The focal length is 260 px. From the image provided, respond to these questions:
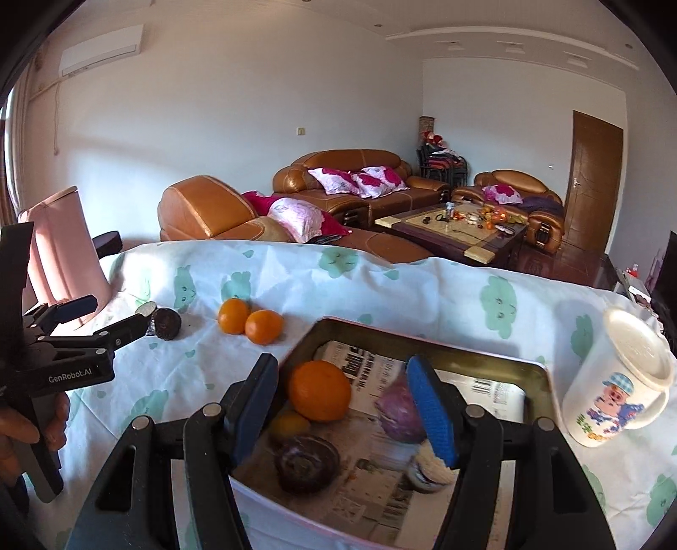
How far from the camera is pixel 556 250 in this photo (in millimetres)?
2266

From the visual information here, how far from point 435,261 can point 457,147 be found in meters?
4.430

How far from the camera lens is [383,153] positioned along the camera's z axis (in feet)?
10.272

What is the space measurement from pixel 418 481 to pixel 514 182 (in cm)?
395.2

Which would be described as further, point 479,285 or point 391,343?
point 479,285

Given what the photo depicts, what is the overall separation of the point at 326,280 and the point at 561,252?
12.577 ft

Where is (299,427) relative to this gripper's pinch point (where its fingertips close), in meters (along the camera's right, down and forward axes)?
(-0.029, 0.054, 0.026)

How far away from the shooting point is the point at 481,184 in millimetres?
3172

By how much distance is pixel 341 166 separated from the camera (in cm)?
264.8

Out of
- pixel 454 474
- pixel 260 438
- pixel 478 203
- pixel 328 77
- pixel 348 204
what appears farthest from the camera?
pixel 478 203

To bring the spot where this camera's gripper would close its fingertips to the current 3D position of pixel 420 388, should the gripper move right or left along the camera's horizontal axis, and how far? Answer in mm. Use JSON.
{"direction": "right", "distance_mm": 31}

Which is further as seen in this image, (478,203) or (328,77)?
(478,203)

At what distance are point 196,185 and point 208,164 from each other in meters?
1.127

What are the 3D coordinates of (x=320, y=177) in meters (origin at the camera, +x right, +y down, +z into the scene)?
(-0.196, -1.092, 2.324)

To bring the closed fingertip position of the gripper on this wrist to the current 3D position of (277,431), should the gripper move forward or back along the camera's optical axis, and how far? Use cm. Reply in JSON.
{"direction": "forward", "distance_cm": 3.0}

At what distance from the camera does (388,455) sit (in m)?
0.154

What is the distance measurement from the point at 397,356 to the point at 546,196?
3.809 metres

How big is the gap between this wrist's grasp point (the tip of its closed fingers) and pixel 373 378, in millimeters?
93

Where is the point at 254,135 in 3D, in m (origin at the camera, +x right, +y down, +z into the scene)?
(-0.866, -1.550, 2.139)

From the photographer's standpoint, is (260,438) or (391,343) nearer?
(260,438)

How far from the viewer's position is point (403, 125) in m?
3.486

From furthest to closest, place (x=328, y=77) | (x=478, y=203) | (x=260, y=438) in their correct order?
(x=478, y=203) > (x=328, y=77) > (x=260, y=438)

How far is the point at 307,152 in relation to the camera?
2654mm

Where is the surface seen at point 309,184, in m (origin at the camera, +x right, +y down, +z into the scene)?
(-0.304, -1.036, 2.355)

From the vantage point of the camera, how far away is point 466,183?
368.6cm

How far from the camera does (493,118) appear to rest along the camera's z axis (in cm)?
286.0

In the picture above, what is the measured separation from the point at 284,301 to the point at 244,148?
250.2cm
